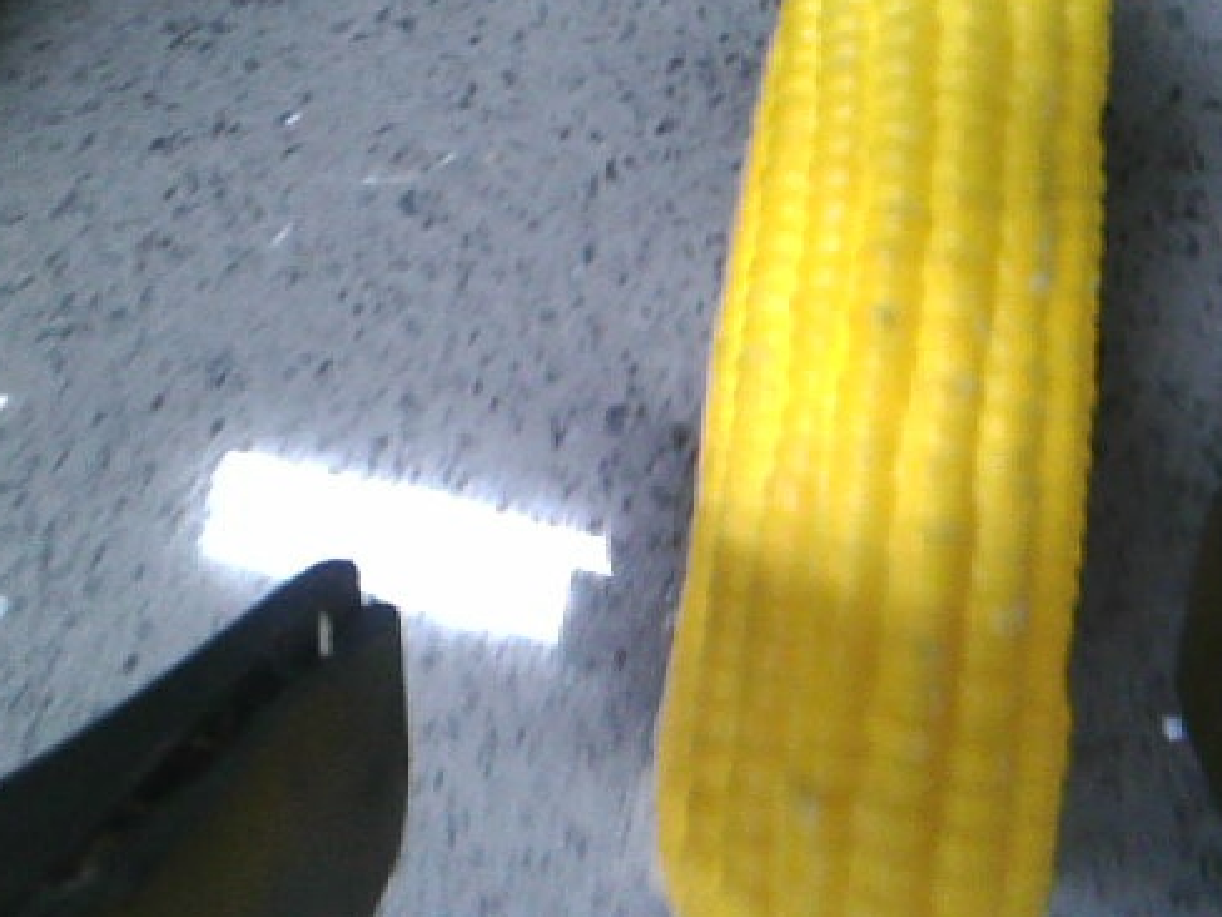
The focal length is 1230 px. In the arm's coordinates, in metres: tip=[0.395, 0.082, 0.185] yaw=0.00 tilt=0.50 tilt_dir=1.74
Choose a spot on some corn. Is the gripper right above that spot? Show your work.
Corn: pixel (865, 720)
Going straight down, the gripper lands at: (811, 611)
Offset right in the image ≈ 0.005 m
Offset up in the image ≈ -0.012 m
Image right, in the arm's axes = (cos(yaw), sin(yaw)) = (cos(0.00), sin(0.00)) = (1.000, 0.000)
Image up, in the arm's axes = (-sin(yaw), cos(yaw)) = (0.000, 1.000)
Move = offset right * image right + offset up * image up = 0.005 * (1.000, 0.000) + (-0.012) * (0.000, 1.000) = (0.005, -0.012) m
Goal = tip + move = (0.395, 0.082) + (0.005, -0.012) = (0.400, 0.070) m
Distance to move = sqrt(0.005^2 + (-0.012)^2) = 0.013 m
Lined up (within 0.02 m)? 0.013 < 0.02, so yes
